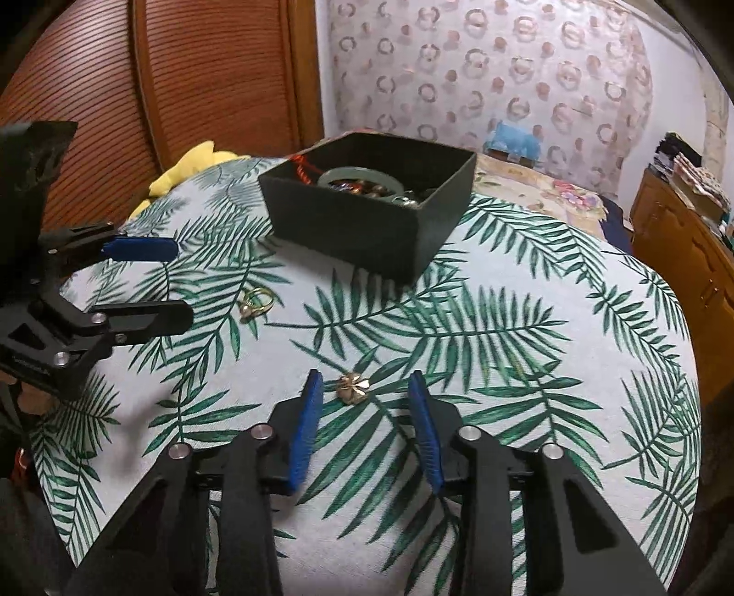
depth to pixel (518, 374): 13.2 centimeters
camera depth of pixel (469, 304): 16.6 centimeters
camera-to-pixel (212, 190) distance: 32.0 centimeters
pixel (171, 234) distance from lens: 25.3 centimeters
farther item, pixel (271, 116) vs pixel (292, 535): pixel (271, 116)
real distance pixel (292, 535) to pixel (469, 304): 15.7 centimeters
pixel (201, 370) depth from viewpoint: 14.4 centimeters
